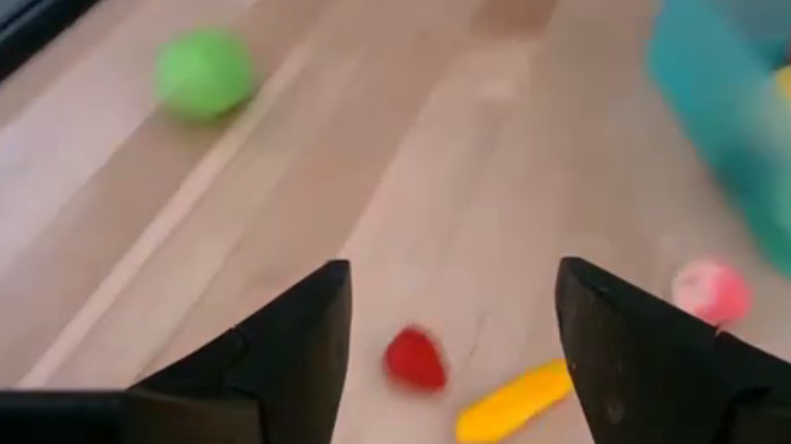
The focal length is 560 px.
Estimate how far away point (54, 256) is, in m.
0.256
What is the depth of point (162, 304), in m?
0.244
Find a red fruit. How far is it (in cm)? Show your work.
Pixel: (412, 357)
Edge pixels: (390, 345), (445, 373)
Size in the image = sqrt((445 - 390)**2 + (373 - 345)**2) = 62 px
Physical size ~ 2.5 cm
Depth = focal length * physical size / size in the image = 560 * 2.5 / 62 = 22.6 cm
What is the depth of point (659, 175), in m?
0.301
